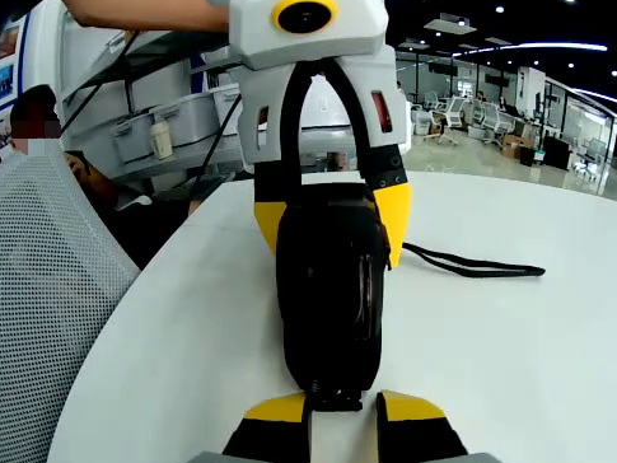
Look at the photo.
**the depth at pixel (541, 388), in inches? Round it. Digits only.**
3

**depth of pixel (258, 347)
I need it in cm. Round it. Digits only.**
15

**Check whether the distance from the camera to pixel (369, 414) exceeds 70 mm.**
Yes.

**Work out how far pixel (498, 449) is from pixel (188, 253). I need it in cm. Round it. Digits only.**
29

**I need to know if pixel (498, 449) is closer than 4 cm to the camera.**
No.

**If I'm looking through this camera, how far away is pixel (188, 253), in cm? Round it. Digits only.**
26

